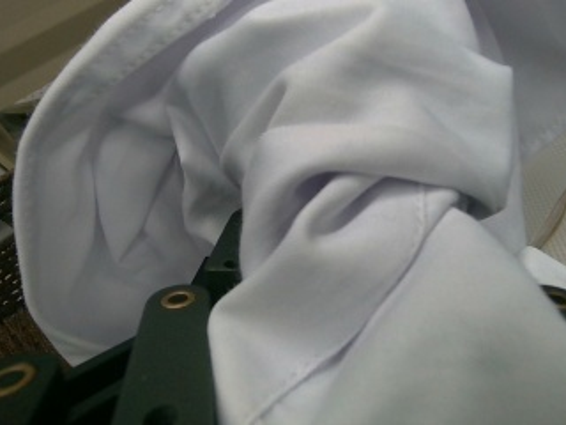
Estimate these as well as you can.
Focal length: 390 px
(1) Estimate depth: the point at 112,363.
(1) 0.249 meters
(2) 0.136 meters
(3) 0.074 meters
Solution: 3
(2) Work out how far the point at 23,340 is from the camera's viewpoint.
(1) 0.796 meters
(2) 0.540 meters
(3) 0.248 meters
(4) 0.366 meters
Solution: 4
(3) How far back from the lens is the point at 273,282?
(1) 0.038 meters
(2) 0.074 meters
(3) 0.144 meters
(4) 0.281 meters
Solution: 2
